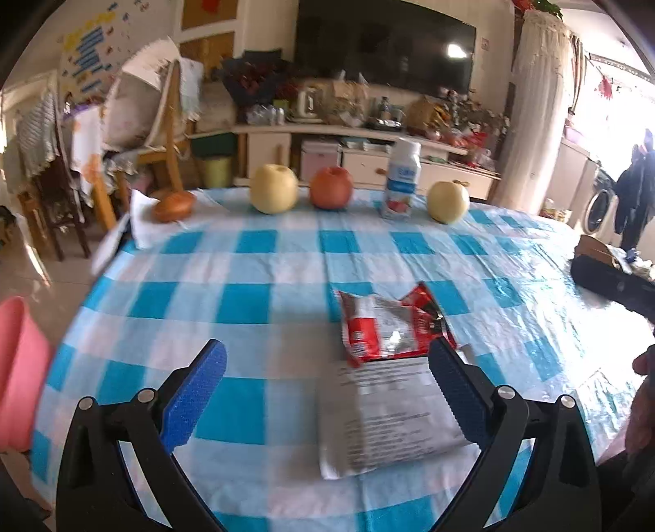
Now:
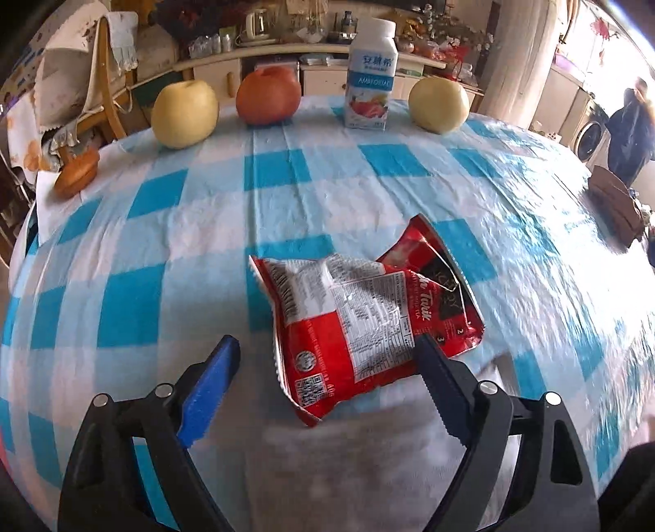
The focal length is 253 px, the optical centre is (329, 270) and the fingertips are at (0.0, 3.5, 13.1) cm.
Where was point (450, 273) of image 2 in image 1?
[437, 312]
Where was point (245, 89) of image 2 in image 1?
[316, 181]
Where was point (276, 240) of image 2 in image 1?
[341, 281]
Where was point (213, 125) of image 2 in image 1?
[294, 203]
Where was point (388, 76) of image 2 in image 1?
[413, 183]
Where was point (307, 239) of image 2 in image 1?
[359, 283]
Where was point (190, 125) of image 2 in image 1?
[281, 200]
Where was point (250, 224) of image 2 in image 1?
[326, 271]
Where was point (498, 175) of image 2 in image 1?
[485, 253]
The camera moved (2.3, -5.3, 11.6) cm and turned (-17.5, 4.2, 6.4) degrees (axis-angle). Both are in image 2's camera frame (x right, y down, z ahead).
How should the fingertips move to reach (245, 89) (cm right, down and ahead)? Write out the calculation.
In image 1: (316, 181)
Lens distortion: too large to triangulate
Depth ≈ 20.7 cm
Right of the camera ≈ -8.9 cm
Down from the camera ≈ -19.3 cm
From the fingertips = (right, down, depth) - fingertips = (-8.9, -19.3, 20.7) - (0.0, 3.5, 13.1) = (-8.9, -22.8, 7.6) cm
Would closing now pinch that exact spot? no
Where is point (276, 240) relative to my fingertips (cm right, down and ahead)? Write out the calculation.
In image 1: (341, 281)
Lens distortion: small
Corrected for the turn = (341, 281) rotated by (17.5, -4.2, -6.4) degrees = (319, 202)
Parallax in x = 319 - 276 = 43 px
Pixels from centre = 319 - 329 = -10 px
Depth = (focal length × move right - pixels from centre × move ahead) / parallax = (253 × 2.3 - (-10) × 11.6) / 43 = (581.9 - (-116)) / 43 = 697.9 / 43 = 16.2 cm
Right of the camera = (x - centre x) × depth / focal length = (276 - 329) × 16.2 / 253 = -3.4 cm
Down from the camera = (y - centre y) × depth / focal length = (240 - 270) × 16.2 / 253 = -1.9 cm
From the fingertips = (right, down, depth) - fingertips = (-3.4, -1.9, 16.2) - (0.0, 3.5, 13.1) = (-3.4, -5.4, 3.1) cm
Would closing now pinch that exact spot? no
